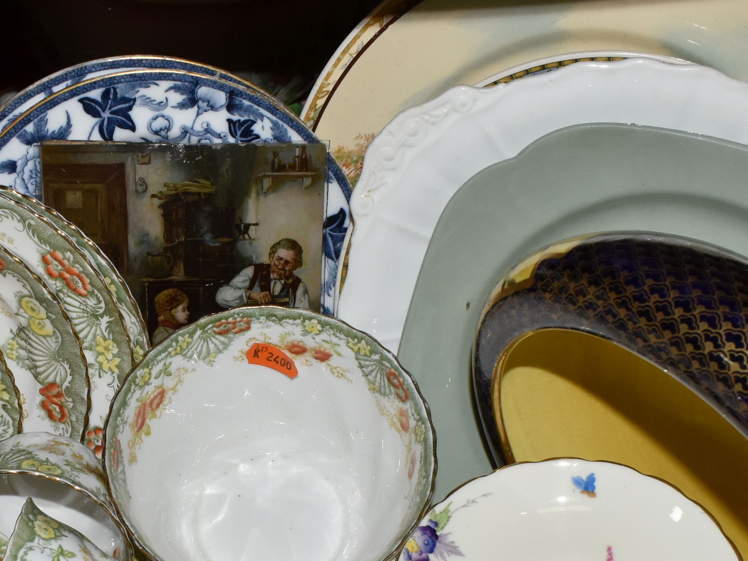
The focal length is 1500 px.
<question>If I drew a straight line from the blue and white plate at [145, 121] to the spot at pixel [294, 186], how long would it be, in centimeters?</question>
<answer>8 cm</answer>
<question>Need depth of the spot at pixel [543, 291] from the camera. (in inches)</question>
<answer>21 in</answer>
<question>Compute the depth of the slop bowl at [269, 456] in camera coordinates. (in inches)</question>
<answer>25 in</answer>
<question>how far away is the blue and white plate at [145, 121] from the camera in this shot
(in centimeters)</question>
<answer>65 cm</answer>
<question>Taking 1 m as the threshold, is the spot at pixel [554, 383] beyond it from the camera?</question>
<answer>no</answer>
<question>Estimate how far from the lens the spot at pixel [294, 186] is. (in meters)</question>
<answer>0.61 m</answer>
